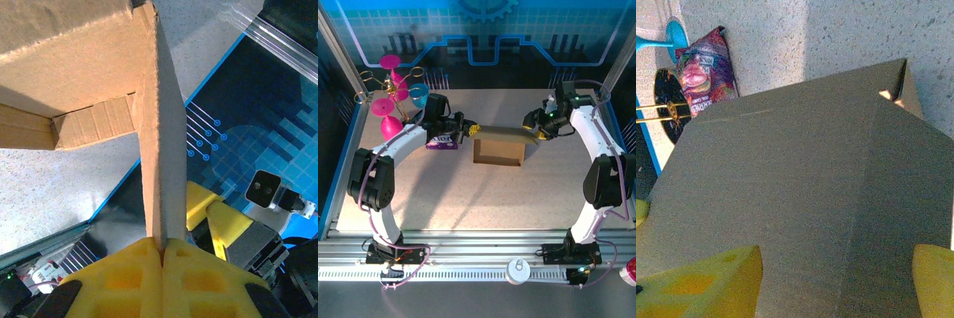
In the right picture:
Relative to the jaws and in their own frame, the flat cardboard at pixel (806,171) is 1.5 cm to the left, 1.1 cm up and 4.4 cm forward.
